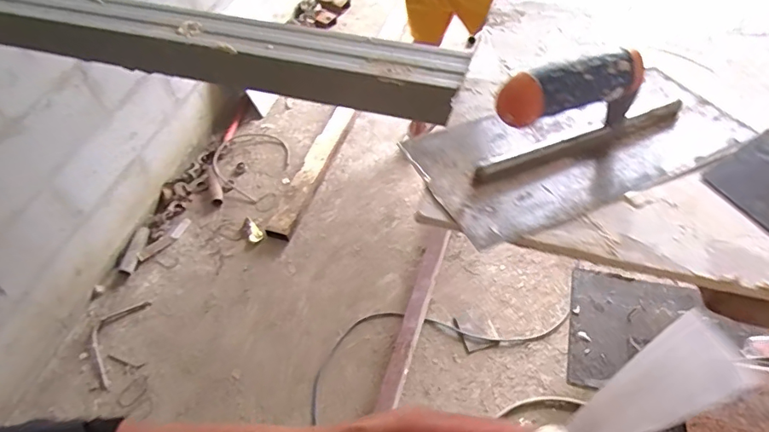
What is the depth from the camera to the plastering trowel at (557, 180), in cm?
36.8
